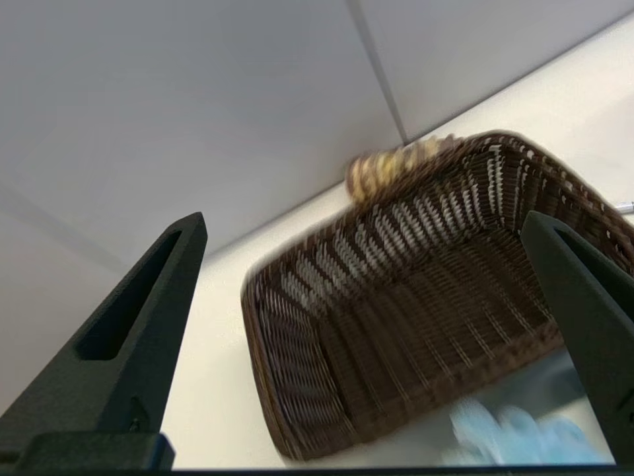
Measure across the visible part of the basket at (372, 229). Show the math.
Real span ≈ 29.9 cm
Edge pixels: (258, 394), (592, 191)
Apparent span = √((592 - 258)² + (394 - 191)²) = 391 px
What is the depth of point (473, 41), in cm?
51.3
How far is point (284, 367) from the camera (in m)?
0.367
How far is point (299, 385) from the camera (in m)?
0.365
